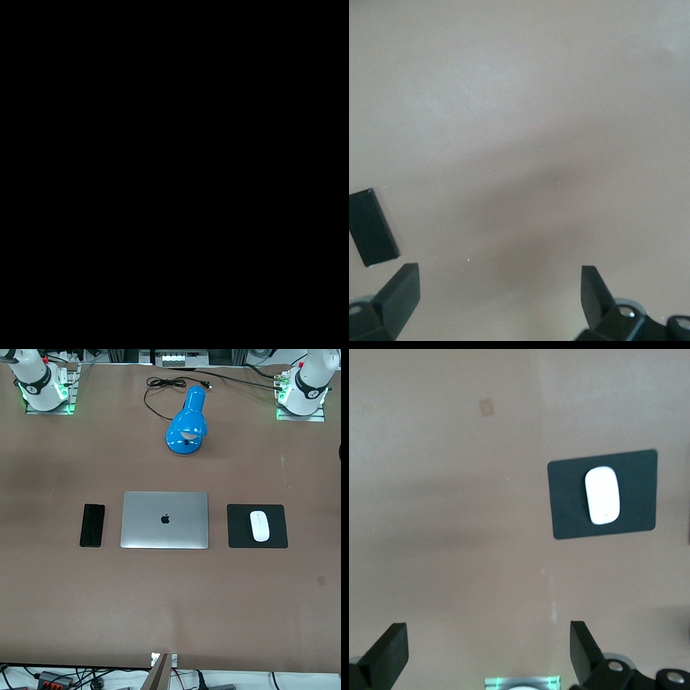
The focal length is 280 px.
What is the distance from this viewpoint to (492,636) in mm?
660

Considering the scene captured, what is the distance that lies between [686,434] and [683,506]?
0.453ft

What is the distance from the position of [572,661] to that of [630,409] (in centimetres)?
48.7

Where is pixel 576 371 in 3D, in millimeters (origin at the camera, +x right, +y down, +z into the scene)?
(98, -260, 487)

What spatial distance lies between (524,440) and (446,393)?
0.167m

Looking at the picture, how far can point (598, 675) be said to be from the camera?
0.100 metres

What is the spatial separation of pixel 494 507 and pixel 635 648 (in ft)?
1.580

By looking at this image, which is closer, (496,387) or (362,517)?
(496,387)

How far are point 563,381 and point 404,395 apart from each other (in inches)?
11.46

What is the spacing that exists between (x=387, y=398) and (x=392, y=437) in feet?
0.233

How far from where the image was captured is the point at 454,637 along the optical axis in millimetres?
663

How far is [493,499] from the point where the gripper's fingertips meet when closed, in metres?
0.409

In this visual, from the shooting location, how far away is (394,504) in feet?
1.844

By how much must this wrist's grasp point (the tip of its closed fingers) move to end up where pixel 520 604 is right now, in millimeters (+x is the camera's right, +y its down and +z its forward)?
(19, 131, 469)

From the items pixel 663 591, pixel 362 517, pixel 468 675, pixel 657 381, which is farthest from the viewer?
pixel 468 675

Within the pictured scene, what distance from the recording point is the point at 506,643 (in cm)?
66.5

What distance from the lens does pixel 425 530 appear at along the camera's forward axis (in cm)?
57.8

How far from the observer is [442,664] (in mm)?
688

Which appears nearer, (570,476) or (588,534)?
(570,476)

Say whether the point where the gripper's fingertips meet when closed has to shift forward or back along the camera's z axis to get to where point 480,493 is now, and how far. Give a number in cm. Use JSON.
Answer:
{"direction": "forward", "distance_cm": 39.1}

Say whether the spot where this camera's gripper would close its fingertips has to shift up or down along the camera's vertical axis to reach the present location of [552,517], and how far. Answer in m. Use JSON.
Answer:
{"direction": "up", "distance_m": 0.069}

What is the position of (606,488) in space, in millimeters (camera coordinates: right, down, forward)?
(167, -61, 539)

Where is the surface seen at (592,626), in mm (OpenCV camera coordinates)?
(170, 251, 648)

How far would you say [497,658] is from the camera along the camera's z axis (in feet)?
2.233

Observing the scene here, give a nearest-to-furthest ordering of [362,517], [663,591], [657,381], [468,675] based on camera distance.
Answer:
[657,381]
[362,517]
[663,591]
[468,675]

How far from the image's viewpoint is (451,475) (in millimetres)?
543
